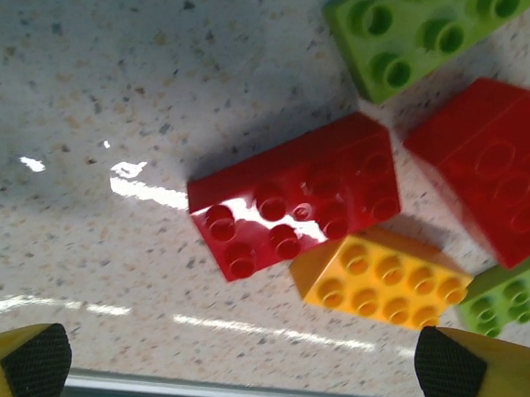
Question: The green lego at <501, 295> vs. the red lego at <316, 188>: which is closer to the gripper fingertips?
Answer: red lego

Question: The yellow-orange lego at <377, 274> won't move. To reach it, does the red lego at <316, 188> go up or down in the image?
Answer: down

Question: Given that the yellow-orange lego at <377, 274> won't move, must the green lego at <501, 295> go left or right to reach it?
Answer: left

